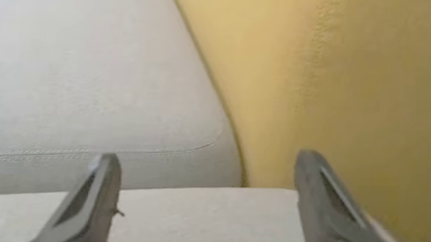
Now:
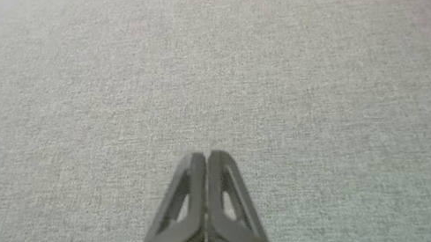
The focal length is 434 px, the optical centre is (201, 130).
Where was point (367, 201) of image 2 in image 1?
out of view
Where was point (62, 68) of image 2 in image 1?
out of view
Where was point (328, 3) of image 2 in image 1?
out of view
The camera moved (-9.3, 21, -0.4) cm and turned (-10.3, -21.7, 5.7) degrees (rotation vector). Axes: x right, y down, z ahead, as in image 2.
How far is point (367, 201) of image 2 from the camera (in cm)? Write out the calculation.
Same point in image 1: out of view, so can't triangulate
Estimated depth: about 17.5 cm
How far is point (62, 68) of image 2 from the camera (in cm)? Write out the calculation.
Same point in image 1: out of view, so can't triangulate
Estimated depth: about 28.7 cm
